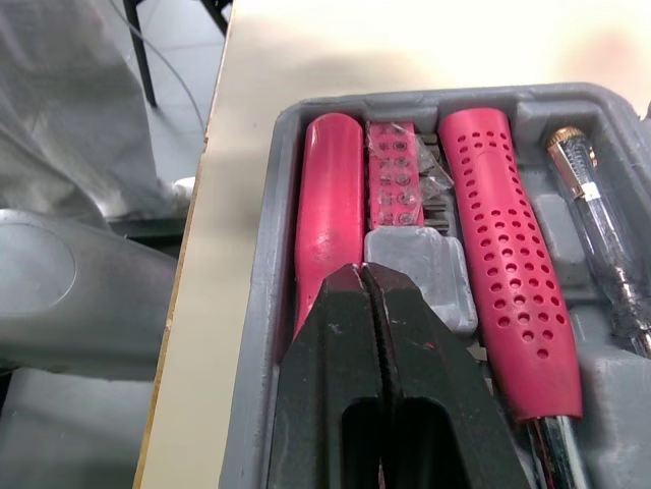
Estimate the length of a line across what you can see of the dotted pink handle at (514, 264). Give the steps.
True size ≈ 2.2 cm
Endpoints: (470, 276), (549, 256)
Size in the image = sqrt((549 - 470)^2 + (276 - 256)^2) = 81 px
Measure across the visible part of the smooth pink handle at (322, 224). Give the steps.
True size ≈ 2.2 cm
Endpoints: (297, 223), (364, 228)
Size in the image = sqrt((364 - 297)^2 + (228 - 223)^2) = 67 px
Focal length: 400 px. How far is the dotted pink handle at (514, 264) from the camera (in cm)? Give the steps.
Depth = focal length * true size / size in the image = 400 * 2.2 / 81 = 10.9 cm
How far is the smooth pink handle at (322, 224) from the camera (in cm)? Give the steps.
Depth = focal length * true size / size in the image = 400 * 2.2 / 67 = 13.1 cm
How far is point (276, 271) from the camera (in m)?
0.12
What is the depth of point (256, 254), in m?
0.12
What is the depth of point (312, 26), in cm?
21.5
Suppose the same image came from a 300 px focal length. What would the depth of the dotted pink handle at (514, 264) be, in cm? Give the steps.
Depth = focal length * true size / size in the image = 300 * 2.2 / 81 = 8.1 cm
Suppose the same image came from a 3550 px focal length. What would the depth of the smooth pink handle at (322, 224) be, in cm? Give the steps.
Depth = focal length * true size / size in the image = 3550 * 2.2 / 67 = 116.6 cm
